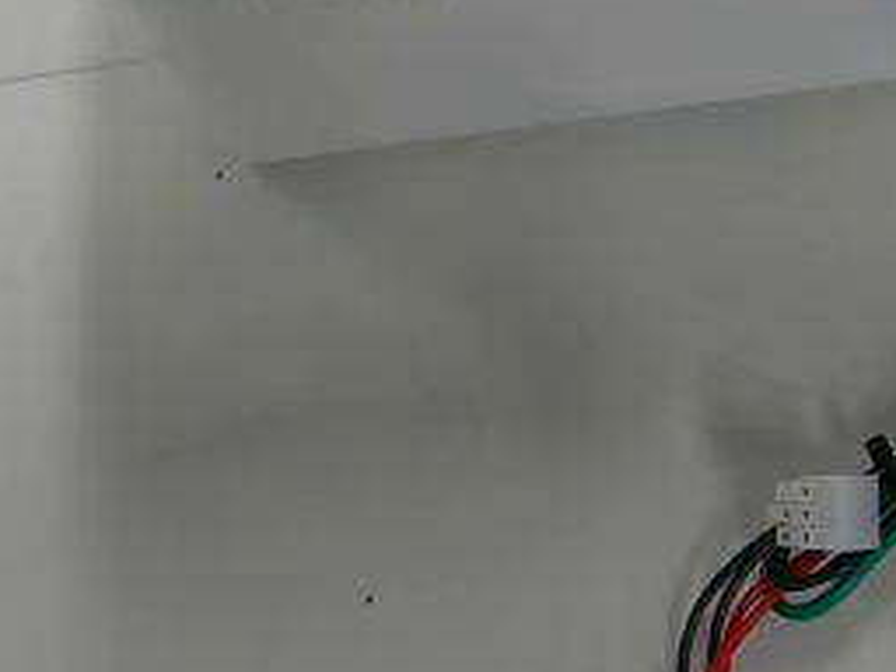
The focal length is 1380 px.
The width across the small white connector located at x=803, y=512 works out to 0.5 in.
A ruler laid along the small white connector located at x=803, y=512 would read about 0.8 in.
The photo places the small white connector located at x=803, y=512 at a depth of 10.0 in.
